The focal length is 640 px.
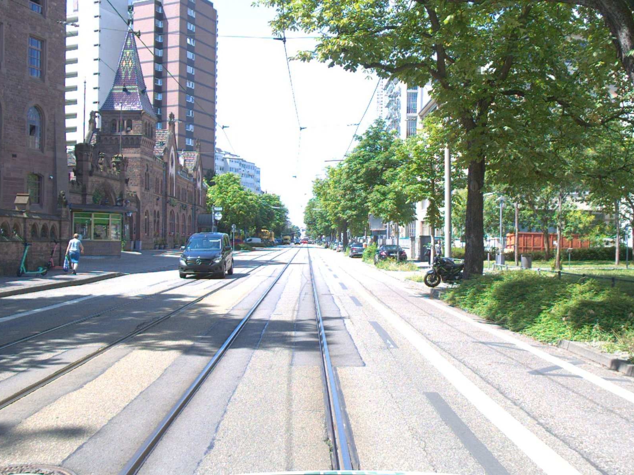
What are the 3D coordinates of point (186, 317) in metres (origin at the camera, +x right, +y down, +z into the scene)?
(-2.61, 1.53, 12.86)

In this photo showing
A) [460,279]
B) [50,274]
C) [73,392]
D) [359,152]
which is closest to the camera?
[73,392]

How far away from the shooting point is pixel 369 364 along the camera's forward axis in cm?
808

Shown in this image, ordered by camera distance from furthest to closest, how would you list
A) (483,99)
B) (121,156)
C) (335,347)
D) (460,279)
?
(121,156), (460,279), (483,99), (335,347)

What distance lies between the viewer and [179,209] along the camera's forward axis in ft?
244

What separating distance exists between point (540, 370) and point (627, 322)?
11.0 ft

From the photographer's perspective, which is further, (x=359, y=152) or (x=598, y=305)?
(x=359, y=152)

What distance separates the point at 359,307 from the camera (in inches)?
597

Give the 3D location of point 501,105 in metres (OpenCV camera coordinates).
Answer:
(6.16, -4.20, 21.27)

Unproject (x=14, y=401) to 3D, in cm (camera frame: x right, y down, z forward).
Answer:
(-289, 150, 615)

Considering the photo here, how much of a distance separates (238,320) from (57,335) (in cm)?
344

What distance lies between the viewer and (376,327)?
11691 millimetres

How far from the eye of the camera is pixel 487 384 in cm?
720

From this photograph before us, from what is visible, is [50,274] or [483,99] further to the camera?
[50,274]

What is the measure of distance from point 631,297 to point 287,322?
625cm

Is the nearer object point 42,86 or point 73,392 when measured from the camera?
point 73,392

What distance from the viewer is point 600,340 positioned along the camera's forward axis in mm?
9771

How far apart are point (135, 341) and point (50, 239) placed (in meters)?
19.3

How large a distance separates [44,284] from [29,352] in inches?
519

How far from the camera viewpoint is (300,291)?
781 inches

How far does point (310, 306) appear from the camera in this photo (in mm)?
15446

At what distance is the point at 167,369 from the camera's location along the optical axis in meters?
7.64

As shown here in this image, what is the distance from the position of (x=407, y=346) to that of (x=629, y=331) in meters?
3.72
